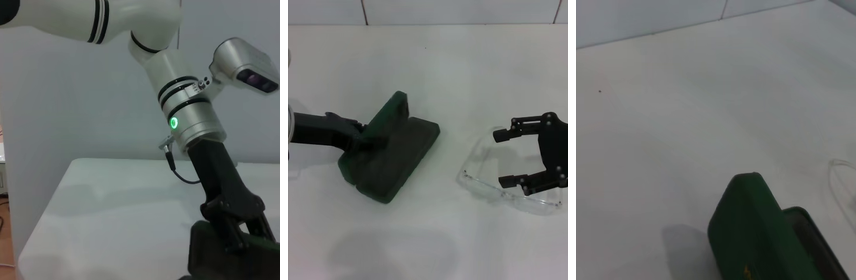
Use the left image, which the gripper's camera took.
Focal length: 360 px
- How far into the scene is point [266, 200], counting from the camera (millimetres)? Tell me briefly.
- The estimated depth of point [266, 200] from the camera is 656 millimetres.
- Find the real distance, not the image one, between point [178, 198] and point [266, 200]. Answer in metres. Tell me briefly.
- The distance of point [178, 198] from point [266, 200] is about 0.157 metres.
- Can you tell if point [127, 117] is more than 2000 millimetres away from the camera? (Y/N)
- N.
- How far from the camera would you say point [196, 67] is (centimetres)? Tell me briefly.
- In camera coordinates, point [196, 67] has a depth of 77.5 centimetres.
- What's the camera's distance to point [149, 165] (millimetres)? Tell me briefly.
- Measured from the camera, point [149, 165] is 794 millimetres away.
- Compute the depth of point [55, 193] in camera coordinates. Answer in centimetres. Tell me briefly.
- Seen from the camera, point [55, 193] lies at a depth of 63.8 centimetres.
